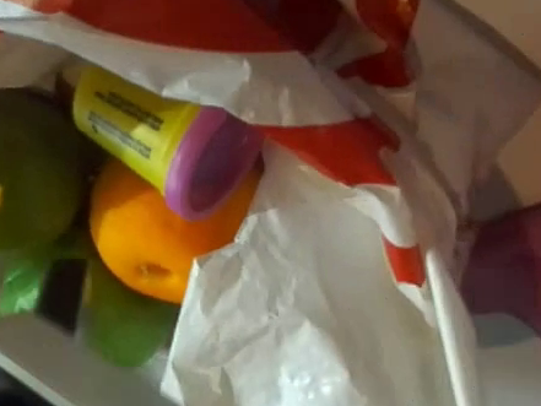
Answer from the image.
How far away does the purple-lidded yellow container near (136, 131) sit from the point where this was shot? (in m) A rough figure will do. The depth is 0.30 m.
Find the distance between the surface at (442, 7) and the camera. (in m) A rough figure will do. Its depth is about 0.27 m.
Depth of the surface at (399, 271) from the viewer? (in m) A rough figure will do. Roughly 0.28 m from the viewpoint.
how about the surface at (117, 303), is it farther than 0.5 m from the camera
(Y/N) N
Which is the far one, the surface at (458, 164) or the surface at (281, 80)? Probably the surface at (458, 164).
How far is the purple-lidded yellow container near (136, 131) from the surface at (514, 323)? (in m) A rough figure will do. Roughly 0.18 m.
Along the viewing direction, how far away is the surface at (130, 260)? (in m) A rough figure will do. Close to 0.34 m.
What's the depth to the surface at (514, 323)? (in m) A rough figure will do. It's about 0.38 m away.
